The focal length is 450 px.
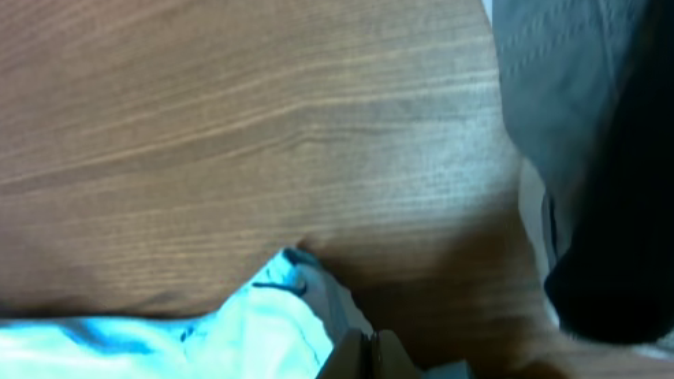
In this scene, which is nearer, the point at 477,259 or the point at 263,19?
the point at 477,259

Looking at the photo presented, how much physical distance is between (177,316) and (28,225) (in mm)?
153

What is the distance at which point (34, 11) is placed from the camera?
0.331 m

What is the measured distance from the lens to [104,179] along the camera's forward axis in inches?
12.64

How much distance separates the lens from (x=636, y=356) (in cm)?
19.8

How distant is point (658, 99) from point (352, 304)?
0.602 ft

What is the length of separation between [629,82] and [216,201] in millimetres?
237

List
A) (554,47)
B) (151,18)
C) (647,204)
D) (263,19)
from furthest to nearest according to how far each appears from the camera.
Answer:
(151,18)
(263,19)
(554,47)
(647,204)

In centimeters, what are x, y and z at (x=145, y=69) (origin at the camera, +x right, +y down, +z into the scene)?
(-12.4, -7.8, 29.6)

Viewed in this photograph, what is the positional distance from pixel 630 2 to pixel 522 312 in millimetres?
160

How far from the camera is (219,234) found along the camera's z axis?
11.29 inches

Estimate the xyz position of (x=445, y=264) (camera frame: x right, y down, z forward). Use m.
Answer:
(0.057, 0.040, 0.231)

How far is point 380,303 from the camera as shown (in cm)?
24.7

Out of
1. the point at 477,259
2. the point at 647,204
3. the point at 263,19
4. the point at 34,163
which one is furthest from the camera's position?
the point at 34,163

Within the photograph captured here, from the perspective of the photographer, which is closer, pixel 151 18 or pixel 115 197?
pixel 151 18

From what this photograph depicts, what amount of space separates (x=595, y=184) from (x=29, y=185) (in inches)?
15.27

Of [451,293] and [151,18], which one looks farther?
[151,18]

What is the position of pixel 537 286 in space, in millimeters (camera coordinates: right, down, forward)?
(100, 48, 213)

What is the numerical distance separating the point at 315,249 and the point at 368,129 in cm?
7.7

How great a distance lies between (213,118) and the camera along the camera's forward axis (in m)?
0.279

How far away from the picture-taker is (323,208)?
0.840ft

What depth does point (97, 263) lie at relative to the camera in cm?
33.3

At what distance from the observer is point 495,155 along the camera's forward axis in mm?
215
